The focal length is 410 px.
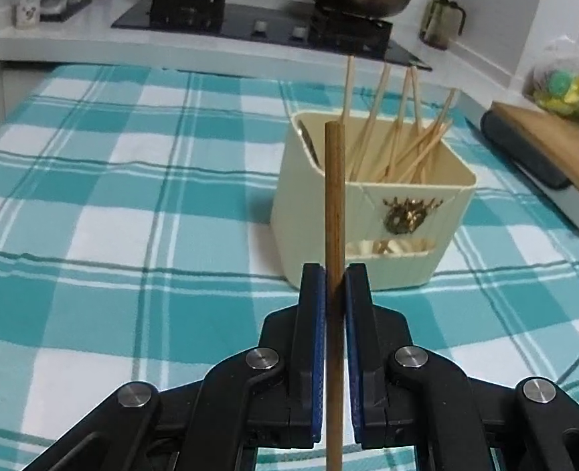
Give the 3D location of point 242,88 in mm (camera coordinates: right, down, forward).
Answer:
(-88, -263, 712)

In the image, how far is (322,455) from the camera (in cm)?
25.7

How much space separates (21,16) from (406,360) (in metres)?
0.91

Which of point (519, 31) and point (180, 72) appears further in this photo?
point (519, 31)

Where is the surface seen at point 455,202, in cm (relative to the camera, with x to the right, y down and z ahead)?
(14.2, -2.6, 33.6)

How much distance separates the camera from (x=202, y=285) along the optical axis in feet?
1.18

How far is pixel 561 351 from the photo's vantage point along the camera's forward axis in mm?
352

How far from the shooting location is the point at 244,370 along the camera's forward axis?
8.0 cm

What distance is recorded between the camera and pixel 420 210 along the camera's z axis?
1.076 ft

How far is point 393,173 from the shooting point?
415mm

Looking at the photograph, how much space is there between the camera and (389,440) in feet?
0.23

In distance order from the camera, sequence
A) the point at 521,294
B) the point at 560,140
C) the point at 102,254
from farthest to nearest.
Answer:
1. the point at 560,140
2. the point at 521,294
3. the point at 102,254

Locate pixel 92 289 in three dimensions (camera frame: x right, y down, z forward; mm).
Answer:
(-169, 51, 327)

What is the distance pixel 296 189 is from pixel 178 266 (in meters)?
0.13

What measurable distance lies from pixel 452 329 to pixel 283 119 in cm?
42.6

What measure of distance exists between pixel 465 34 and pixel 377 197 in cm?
111.7

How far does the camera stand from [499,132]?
0.70 metres

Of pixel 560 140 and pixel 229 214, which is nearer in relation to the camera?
pixel 229 214

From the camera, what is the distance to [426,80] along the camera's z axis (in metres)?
0.83

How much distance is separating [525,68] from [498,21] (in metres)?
0.18

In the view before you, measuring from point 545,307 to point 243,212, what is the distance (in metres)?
0.36

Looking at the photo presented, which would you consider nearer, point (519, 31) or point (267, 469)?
point (267, 469)

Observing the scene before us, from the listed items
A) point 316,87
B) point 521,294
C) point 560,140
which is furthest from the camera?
point 316,87
